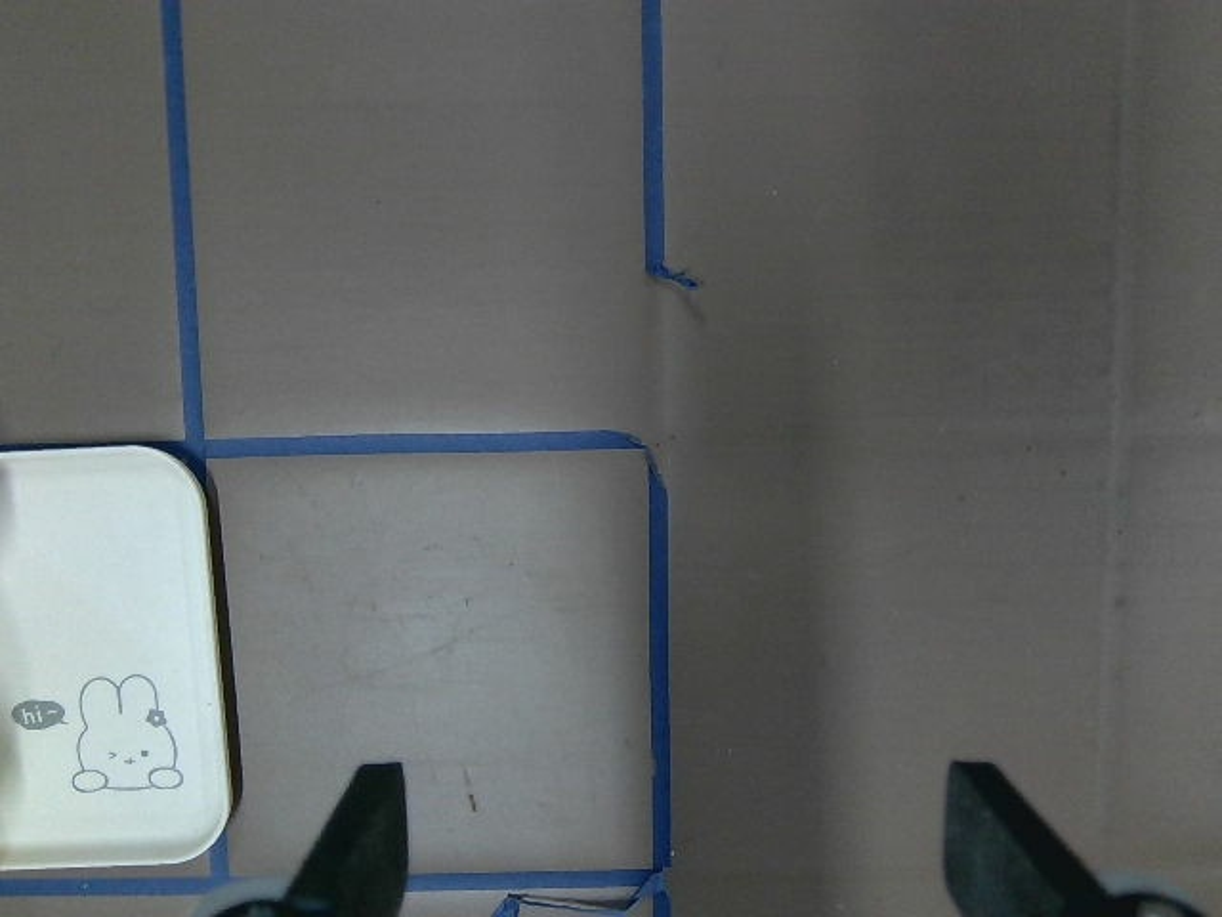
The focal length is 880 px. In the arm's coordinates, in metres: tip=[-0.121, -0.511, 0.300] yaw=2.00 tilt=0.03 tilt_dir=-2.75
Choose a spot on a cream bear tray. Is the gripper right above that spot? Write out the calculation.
Cream bear tray: pixel (111, 726)
Going straight down, the gripper lands at: (639, 525)
Offset right in the image ~ -0.285 m
Offset up in the image ~ -0.105 m
Image right, in the arm's axes = (cos(yaw), sin(yaw)) = (cos(2.00), sin(2.00)) = (-0.416, 0.909)
Image up, in the arm's axes = (-sin(yaw), cos(yaw)) = (-0.909, -0.416)
Move = offset right * image right + offset up * image up = -0.285 * (-0.416, 0.909) + (-0.105) * (-0.909, -0.416) = (0.214, -0.215) m
New position = tip + move = (-0.121, -0.511) + (0.214, -0.215) = (0.093, -0.726) m
Length of the move = sqrt(0.214**2 + (-0.215)**2) = 0.303 m
Lined up (within 0.02 m)? 0.303 >= 0.02, so no
